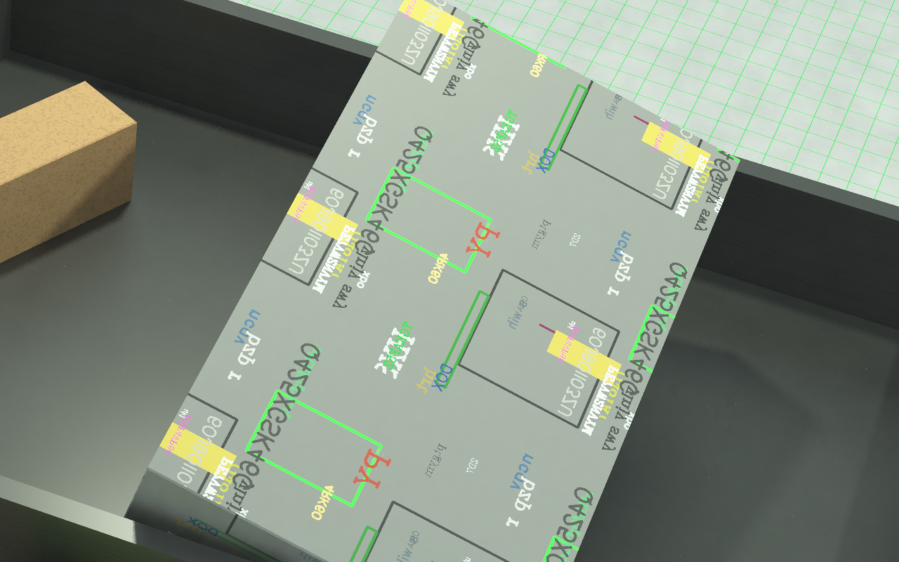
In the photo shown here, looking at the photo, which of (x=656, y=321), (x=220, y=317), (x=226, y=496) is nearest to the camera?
(x=226, y=496)

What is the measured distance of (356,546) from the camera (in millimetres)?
1149

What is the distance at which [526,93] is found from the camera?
1.307 metres

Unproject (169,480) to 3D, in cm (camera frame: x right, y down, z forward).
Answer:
(-12.2, 8.7, 113.8)

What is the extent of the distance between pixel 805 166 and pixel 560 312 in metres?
1.374

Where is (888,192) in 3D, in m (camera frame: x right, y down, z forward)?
(0.433, -0.088, 2.569)

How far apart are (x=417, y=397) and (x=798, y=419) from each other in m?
0.263

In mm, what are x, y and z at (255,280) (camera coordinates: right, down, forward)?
(-90, 0, 1202)

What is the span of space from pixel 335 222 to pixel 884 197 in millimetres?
1415

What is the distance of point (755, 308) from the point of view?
1.432 m

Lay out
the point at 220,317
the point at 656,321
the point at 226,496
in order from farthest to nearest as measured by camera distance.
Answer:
the point at 220,317 > the point at 656,321 > the point at 226,496

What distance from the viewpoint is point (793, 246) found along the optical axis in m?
1.423

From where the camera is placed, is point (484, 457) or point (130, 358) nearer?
point (484, 457)

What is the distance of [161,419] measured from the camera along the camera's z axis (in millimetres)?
1306

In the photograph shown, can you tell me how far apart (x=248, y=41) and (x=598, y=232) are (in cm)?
28.0

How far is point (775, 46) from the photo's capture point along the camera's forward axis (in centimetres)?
273.1

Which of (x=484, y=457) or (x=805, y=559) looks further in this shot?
(x=805, y=559)

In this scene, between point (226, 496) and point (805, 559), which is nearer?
point (226, 496)

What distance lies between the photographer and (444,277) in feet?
4.054

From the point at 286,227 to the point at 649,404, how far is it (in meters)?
0.246

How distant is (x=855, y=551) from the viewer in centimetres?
130.2

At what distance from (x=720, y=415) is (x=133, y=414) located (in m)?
0.306

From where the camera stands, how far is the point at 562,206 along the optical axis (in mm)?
1278
